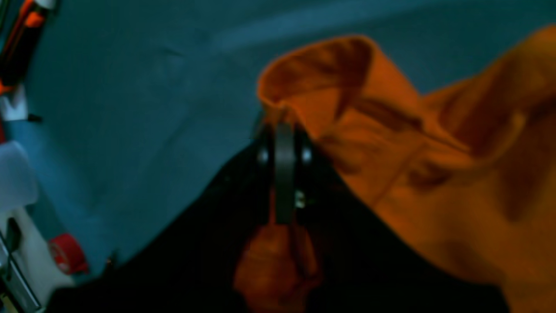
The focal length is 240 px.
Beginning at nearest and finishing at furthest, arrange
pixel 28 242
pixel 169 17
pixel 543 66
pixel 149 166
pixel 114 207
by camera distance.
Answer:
pixel 543 66 → pixel 169 17 → pixel 149 166 → pixel 114 207 → pixel 28 242

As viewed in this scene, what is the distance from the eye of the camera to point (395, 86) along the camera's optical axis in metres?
0.091

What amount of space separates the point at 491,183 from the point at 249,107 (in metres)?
0.113

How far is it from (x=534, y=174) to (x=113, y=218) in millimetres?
294

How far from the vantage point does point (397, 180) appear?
0.101m

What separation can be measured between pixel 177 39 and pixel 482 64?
0.147 meters

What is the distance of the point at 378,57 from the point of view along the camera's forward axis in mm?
91

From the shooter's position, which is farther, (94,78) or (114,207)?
(114,207)

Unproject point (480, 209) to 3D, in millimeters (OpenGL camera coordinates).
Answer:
(79, -20, -94)

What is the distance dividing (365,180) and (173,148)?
4.98 inches

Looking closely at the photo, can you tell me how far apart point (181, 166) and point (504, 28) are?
17.5 cm

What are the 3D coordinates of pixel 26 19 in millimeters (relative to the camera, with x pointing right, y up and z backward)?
(-212, 115, -189)

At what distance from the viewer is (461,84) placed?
0.280 ft

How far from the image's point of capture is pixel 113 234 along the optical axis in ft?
0.766

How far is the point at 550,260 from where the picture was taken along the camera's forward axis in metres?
0.087

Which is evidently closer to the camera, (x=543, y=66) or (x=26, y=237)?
(x=543, y=66)

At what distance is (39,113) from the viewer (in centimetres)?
23.3

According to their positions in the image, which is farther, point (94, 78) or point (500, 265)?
point (94, 78)

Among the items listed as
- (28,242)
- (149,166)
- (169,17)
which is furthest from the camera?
(28,242)

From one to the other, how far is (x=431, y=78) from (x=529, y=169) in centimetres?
4.8

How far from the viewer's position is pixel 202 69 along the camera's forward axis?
13.5 cm

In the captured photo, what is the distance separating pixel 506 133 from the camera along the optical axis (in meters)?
0.081

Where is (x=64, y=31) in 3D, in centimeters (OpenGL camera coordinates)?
(-17.1, 10.0, -18.1)
